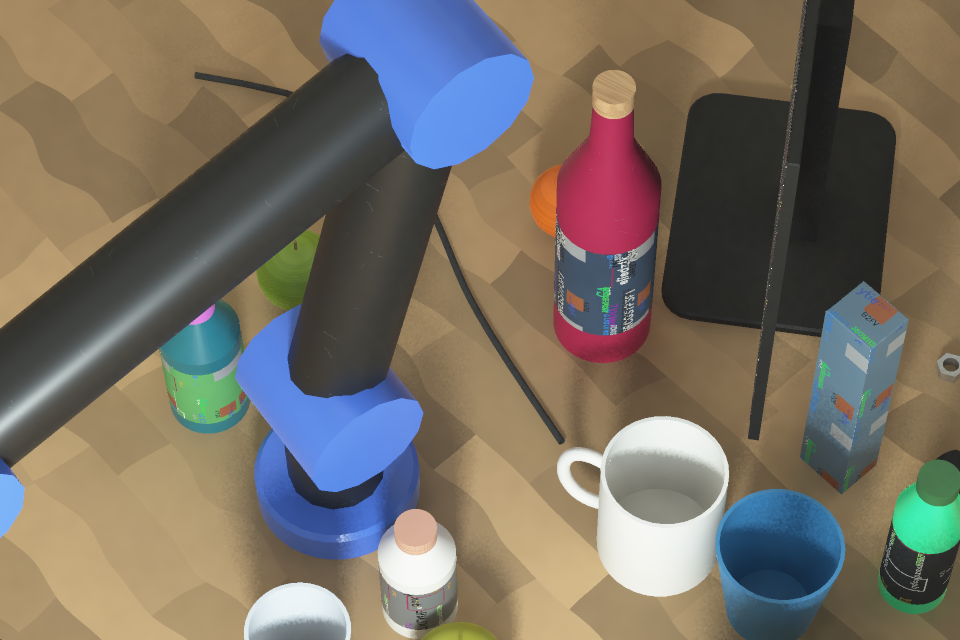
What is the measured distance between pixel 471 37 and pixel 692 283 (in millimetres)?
537

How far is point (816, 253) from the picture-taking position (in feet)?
7.22

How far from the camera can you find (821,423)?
6.726 feet

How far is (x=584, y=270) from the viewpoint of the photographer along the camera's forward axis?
2059 mm

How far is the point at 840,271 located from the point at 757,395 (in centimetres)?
27.6

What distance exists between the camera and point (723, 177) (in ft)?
7.36

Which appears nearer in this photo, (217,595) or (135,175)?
(217,595)

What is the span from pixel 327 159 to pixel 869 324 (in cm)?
43.7

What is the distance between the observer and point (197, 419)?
2113 millimetres

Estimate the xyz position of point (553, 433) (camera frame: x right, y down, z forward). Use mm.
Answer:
(56, 86, 2122)

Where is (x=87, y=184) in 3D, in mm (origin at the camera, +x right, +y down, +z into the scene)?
(-317, -110, 2256)

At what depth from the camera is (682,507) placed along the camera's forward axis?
208.7 cm

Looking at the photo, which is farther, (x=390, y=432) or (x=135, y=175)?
(x=135, y=175)

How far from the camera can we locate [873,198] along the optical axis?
7.317 feet

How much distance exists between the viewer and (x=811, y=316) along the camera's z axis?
2.17 m

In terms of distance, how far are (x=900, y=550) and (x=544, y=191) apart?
0.42 meters

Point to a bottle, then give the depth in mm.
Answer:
[922, 540], 1950 mm

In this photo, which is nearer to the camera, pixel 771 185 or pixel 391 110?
pixel 391 110
